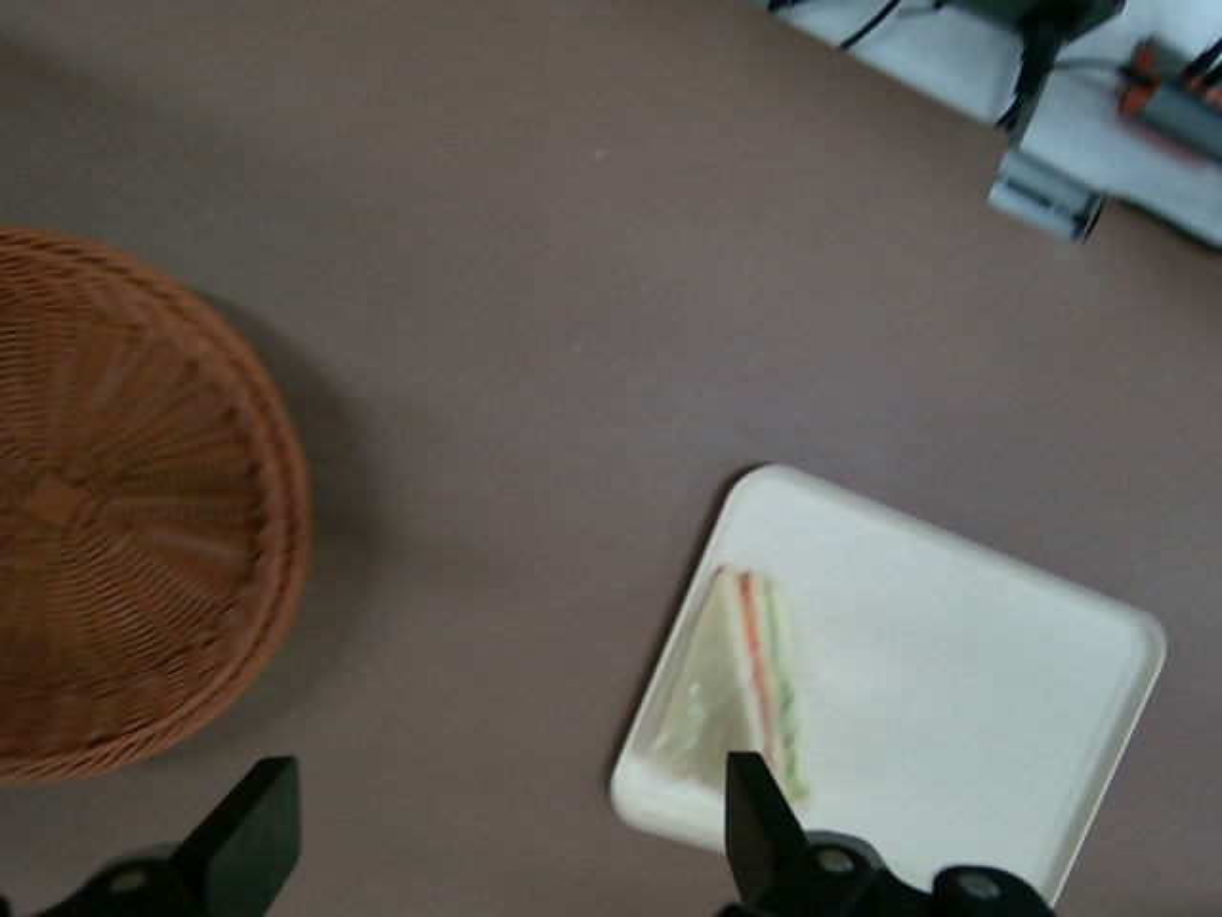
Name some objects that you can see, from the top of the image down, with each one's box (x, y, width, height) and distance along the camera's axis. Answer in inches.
1. brown wicker basket: [0, 227, 309, 554]; 16.9 in
2. white rectangular tray: [611, 466, 554, 438]; 21.6 in
3. sandwich wedge: [655, 567, 153, 235]; 18.1 in

